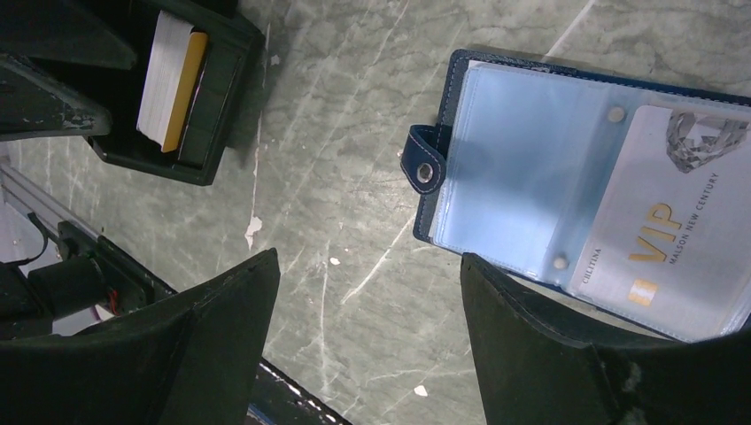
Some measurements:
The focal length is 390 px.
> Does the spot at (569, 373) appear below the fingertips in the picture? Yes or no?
yes
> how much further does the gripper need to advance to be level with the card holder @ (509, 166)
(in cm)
roughly 5 cm
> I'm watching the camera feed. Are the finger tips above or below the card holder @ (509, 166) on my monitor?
below
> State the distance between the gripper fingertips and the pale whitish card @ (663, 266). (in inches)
roughly 5 in
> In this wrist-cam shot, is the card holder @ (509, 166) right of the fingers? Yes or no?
yes
